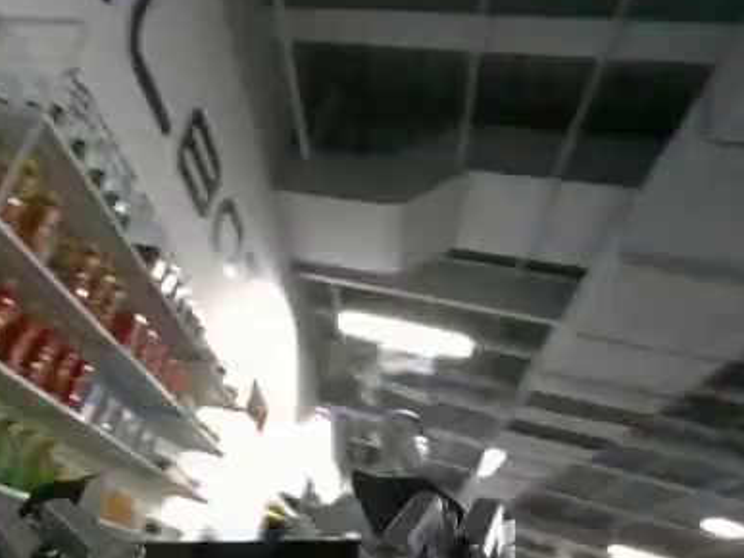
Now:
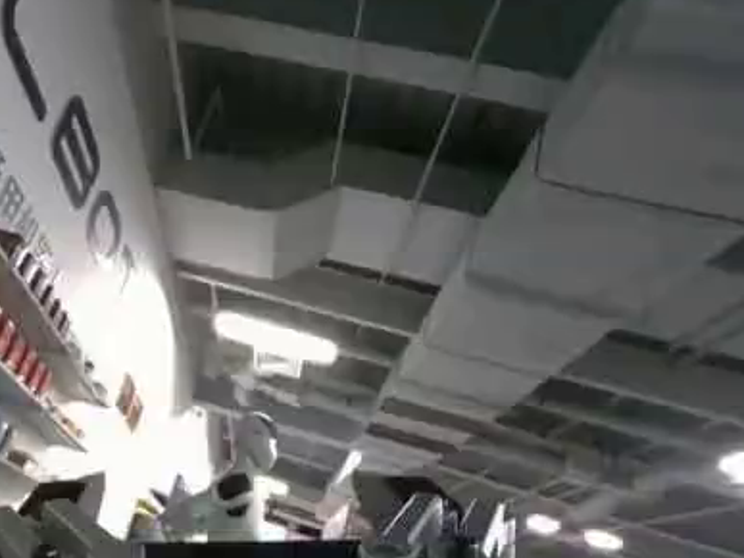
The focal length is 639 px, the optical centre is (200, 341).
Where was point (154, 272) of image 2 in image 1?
[276, 275]
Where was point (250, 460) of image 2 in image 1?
[399, 461]
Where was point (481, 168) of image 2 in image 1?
[634, 136]
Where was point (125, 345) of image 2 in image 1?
[254, 349]
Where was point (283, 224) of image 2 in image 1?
[408, 216]
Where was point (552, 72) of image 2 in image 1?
[718, 18]
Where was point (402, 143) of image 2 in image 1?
[538, 118]
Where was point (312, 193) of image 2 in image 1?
[439, 181]
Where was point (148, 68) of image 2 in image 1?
[263, 73]
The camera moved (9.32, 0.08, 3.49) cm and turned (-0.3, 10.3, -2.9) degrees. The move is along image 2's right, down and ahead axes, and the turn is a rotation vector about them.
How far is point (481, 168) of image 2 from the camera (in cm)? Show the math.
In image 1: (634, 136)
Lens distortion: small
Corrected for the turn = (634, 136) rotated by (0.3, -10.3, 2.9) degrees = (492, 170)
Disparity in x = 492 − 481 = 11 px
Pixels from centre = 492 − 200 = 292 px
Depth = (focal length × move right − pixels from centre × move ahead) / disparity = (639 × 9.32 − 292 × 3.49) / 11 = (5955.48 − 1019.08) / 11 = 4936.4 / 11 = 448.8 cm
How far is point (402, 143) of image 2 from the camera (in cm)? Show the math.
In image 1: (538, 118)
Lens distortion: small
Corrected for the turn = (538, 118) rotated by (0.3, -10.3, 2.9) degrees = (413, 144)
Disparity in x = 413 − 402 = 11 px
Pixels from centre = 413 − 200 = 213 px
Depth = (focal length × move right − pixels from centre × move ahead) / disparity = (639 × 9.32 − 213 × 3.49) / 11 = (5955.48 − 743.37) / 11 = 5212.11 / 11 = 473.8 cm
